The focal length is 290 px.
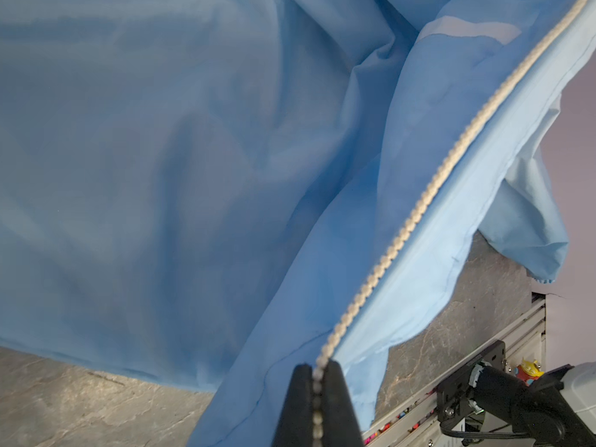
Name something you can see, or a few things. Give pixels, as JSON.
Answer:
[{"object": "zipper teeth", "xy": [317, 391]}]

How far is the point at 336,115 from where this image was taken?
0.24m

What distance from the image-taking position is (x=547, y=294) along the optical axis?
2.031 ft

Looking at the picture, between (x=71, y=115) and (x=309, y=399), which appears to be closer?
(x=309, y=399)

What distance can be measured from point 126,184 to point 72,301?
3.00 inches

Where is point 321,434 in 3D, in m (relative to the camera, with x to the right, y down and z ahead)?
(0.006, 0.046, 0.069)

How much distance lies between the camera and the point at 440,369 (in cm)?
41.2

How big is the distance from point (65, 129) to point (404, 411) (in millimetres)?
441

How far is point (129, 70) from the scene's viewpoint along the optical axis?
0.613 feet

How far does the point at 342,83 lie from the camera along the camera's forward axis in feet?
0.81

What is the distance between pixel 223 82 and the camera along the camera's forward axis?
21.1cm

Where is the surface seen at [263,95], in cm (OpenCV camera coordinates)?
(-2.6, -9.3, 22.4)

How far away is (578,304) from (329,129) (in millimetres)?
691

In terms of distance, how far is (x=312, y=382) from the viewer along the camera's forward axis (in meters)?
0.08

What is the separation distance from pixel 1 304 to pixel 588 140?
0.81 m

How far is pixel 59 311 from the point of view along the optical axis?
7.32 inches

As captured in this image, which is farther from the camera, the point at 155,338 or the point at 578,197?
the point at 578,197

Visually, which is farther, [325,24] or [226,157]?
[325,24]
